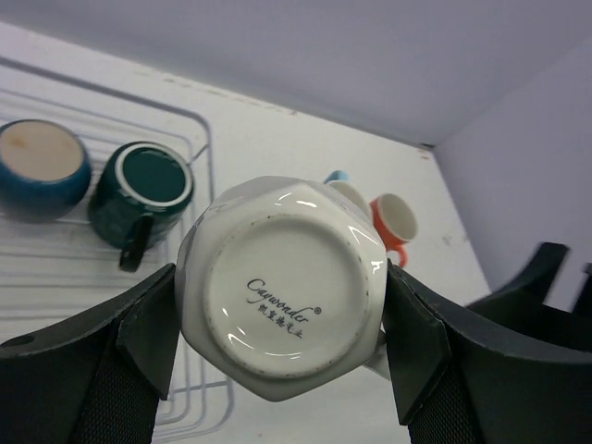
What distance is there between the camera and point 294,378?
10.6cm

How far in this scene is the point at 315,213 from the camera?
105 mm

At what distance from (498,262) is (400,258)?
44.4cm

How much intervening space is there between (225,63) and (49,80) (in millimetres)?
255

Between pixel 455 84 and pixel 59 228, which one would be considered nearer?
pixel 59 228

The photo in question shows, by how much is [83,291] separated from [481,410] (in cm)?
38.4

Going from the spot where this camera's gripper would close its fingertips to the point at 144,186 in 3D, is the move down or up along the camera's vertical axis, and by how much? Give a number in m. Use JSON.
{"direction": "up", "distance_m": 0.059}

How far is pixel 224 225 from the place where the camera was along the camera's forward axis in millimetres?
103

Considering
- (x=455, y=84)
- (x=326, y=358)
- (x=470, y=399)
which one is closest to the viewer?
(x=470, y=399)

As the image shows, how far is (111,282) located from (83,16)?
0.36 m

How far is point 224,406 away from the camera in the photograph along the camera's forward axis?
1.243 feet

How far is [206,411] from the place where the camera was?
36.7 centimetres

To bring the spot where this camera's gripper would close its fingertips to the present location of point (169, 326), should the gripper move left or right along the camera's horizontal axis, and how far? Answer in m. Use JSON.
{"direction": "left", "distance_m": 0.036}

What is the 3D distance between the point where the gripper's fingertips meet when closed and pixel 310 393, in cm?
34.4

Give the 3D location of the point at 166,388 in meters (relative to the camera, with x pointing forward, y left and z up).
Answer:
(0.118, 0.045, -0.054)

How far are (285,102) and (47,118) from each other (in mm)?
396

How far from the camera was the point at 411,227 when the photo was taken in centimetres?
56.2

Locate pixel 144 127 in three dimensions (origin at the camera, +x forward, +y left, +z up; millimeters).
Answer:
(479, 210, 131)

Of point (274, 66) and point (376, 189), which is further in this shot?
point (376, 189)

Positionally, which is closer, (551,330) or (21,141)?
(551,330)

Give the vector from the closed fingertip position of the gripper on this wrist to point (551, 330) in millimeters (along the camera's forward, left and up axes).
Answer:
(123, -198, -56)

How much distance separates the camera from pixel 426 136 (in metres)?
0.93

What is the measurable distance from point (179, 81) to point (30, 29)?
0.19 meters

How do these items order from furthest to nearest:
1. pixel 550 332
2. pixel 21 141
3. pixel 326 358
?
pixel 21 141 → pixel 550 332 → pixel 326 358

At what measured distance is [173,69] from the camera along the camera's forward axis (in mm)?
559

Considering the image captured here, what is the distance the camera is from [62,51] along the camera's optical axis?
0.46 m

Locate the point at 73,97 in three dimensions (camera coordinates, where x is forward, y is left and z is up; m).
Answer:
(0.440, 0.282, 0.157)
